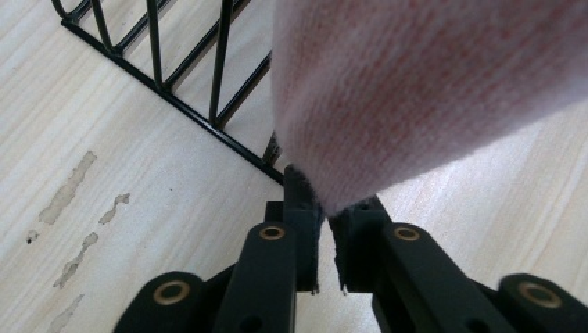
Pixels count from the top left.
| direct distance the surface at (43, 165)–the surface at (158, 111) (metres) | 0.06 |
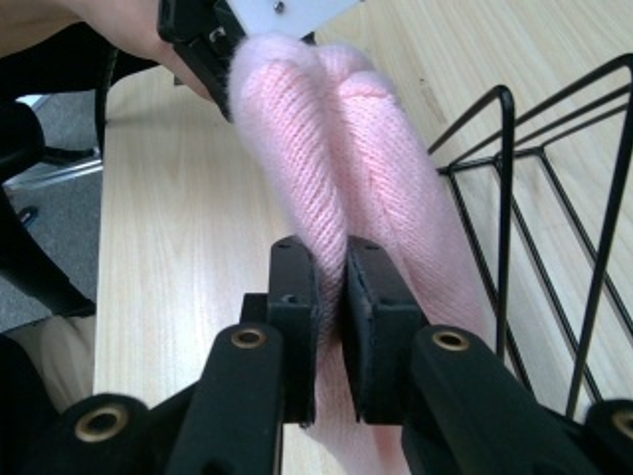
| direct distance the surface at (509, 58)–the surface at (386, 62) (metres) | 0.09 |
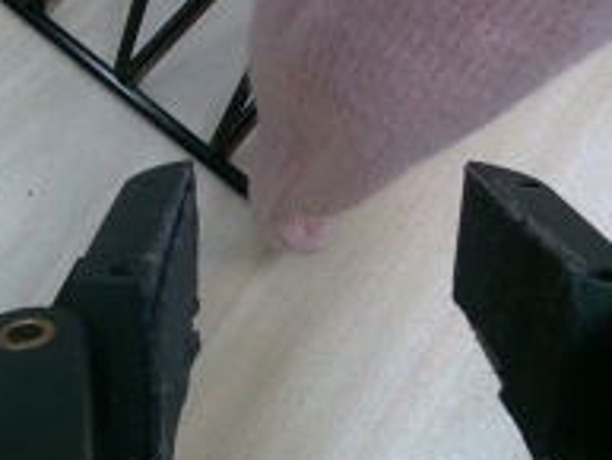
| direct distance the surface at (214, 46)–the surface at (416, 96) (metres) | 0.11 |
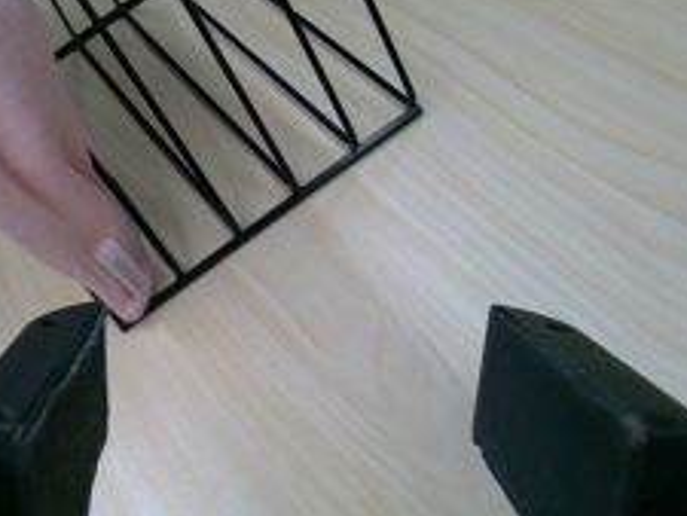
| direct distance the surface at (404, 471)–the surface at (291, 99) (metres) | 0.18 |
